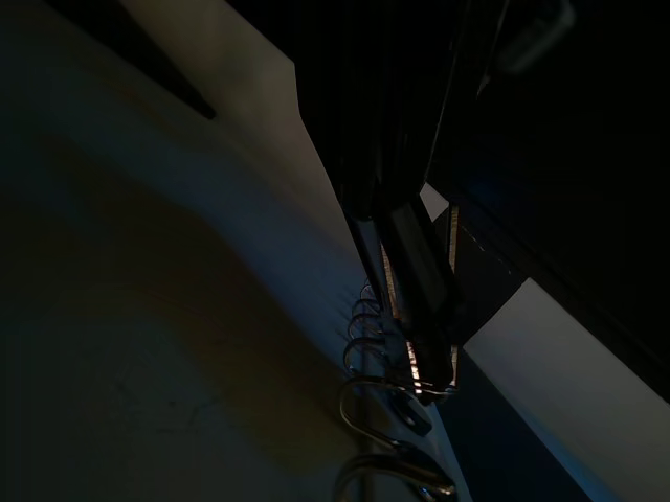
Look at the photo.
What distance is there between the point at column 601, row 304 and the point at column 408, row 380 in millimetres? 870 mm.
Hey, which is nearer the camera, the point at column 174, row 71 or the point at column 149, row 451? The point at column 149, row 451.
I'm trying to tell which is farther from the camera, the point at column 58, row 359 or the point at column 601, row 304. The point at column 601, row 304.
